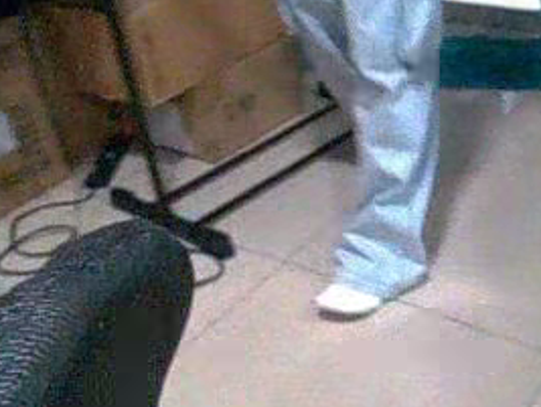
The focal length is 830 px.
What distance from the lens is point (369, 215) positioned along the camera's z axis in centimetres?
134.3

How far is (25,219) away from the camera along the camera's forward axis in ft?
5.823

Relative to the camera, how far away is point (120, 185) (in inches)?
71.95

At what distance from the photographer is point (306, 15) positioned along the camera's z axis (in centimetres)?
141.5

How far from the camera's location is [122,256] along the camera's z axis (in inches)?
3.43

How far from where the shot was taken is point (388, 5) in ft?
4.012

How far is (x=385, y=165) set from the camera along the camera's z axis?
1.301 meters

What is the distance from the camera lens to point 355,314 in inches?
53.22
